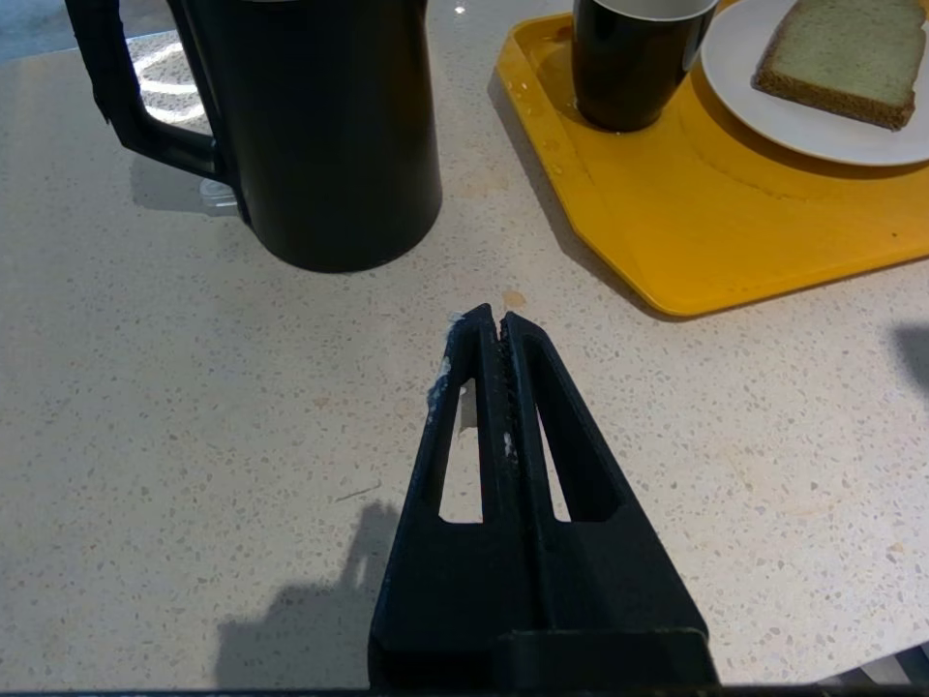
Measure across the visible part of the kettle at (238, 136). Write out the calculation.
Actual span ≈ 18.2 cm
Edge pixels: (117, 136), (435, 136)
Span in pixels = 435 - 117 = 318 px
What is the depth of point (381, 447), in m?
0.349
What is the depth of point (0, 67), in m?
0.519
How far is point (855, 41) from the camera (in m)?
0.475
